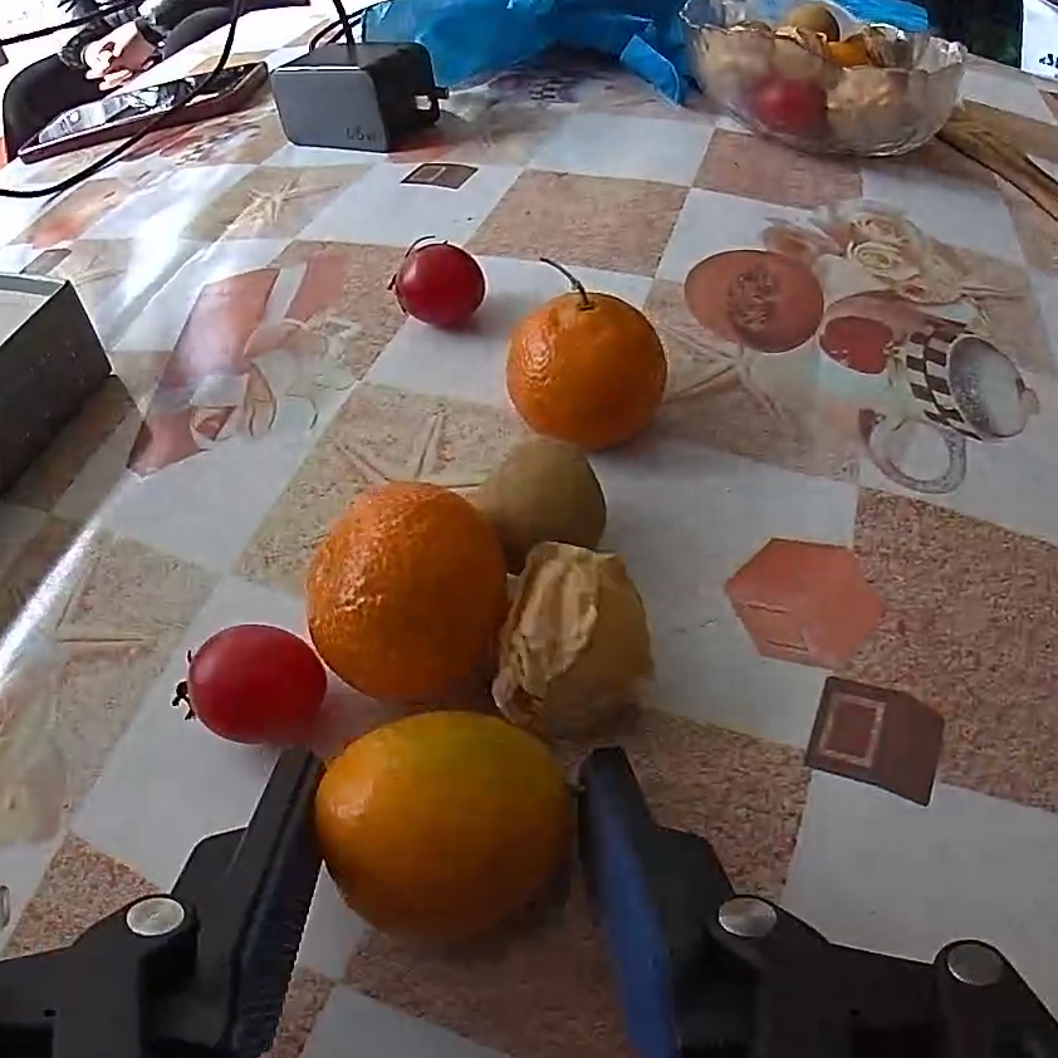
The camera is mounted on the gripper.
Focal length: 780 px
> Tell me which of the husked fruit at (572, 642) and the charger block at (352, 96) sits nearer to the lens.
the husked fruit
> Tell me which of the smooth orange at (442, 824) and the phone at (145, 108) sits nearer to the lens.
the smooth orange
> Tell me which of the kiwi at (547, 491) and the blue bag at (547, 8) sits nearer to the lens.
the kiwi
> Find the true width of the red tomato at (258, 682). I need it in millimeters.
roughly 25 mm
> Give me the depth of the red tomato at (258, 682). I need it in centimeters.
roughly 13.1 cm
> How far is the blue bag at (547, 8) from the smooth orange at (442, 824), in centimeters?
roughly 35.4 cm
